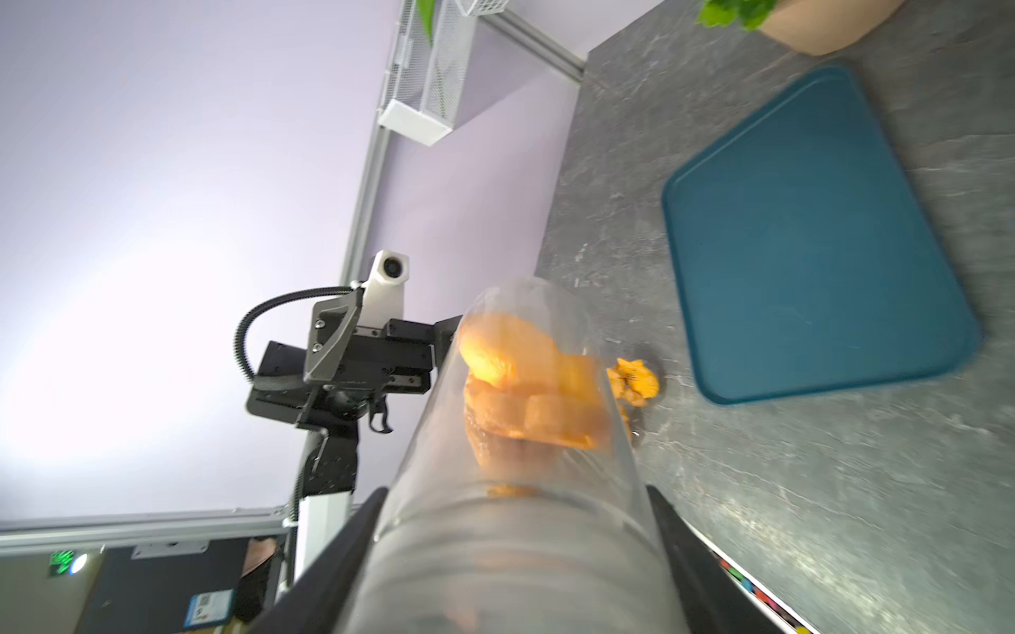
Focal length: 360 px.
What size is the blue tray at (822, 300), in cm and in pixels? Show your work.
Actual span: about 30.3 cm
Opposite edges: (728, 133), (854, 386)
Span in pixels = sqrt((854 - 728)^2 + (386 - 133)^2) = 283 px
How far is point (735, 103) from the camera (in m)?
0.458
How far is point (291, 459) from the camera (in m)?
0.682
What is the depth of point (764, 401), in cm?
36.9
